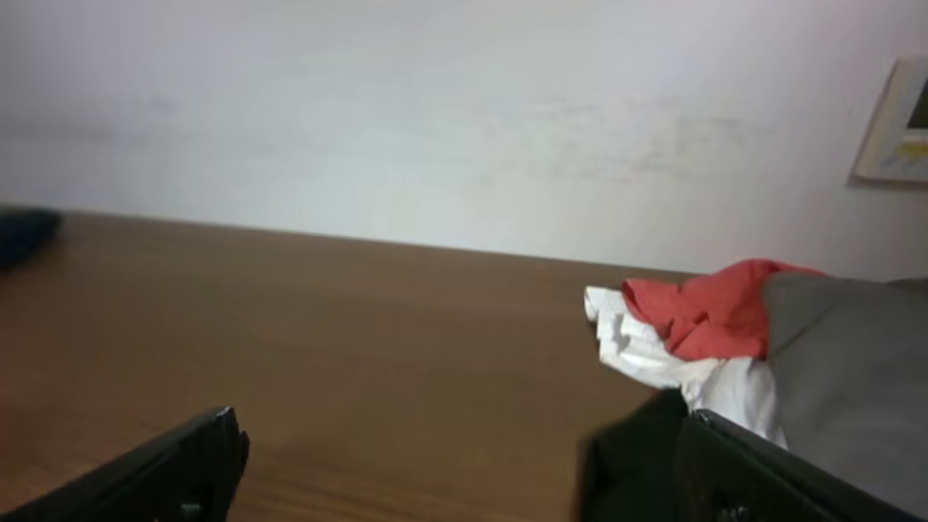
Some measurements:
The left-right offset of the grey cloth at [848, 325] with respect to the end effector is 322 millimetres to the right.
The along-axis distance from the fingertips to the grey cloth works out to 261 millimetres.
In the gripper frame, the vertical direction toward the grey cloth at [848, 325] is down.
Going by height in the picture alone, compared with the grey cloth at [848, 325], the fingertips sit lower.
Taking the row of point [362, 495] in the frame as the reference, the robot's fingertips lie above it.
